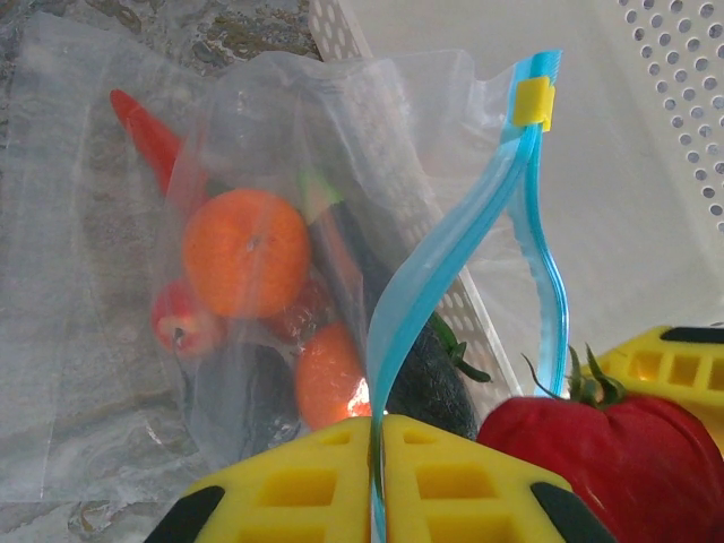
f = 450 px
(1) When the white perforated basket @ (x=631, y=192) is dragged toward the photo's centre, which side of it leads, right or left?
(a) left
(b) right
Solution: a
(2) To push the white perforated basket @ (x=631, y=192) off the nearer of the photo's left and right edges, which side of it do I poke, left or right?
(a) left
(b) right
Solution: a
